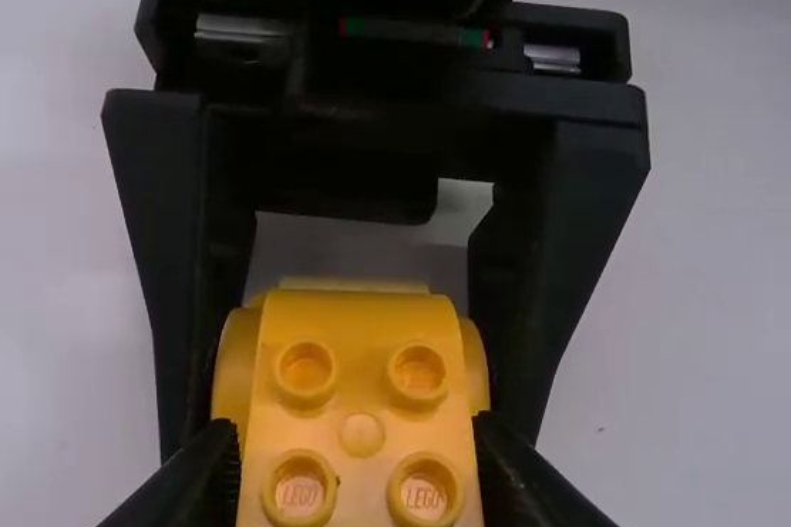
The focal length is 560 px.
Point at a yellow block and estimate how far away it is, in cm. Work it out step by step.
Position in the image: (349, 390)
Edges: (241, 434), (471, 434)
Span in pixels = 471 − 241 = 230 px
Actual span ≈ 3.4 cm
Depth = focal length × actual span / span in pixels = 560 × 3.4 / 230 = 8.3 cm
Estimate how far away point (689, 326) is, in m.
0.161
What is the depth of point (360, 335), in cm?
9.0
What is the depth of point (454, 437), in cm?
8.3
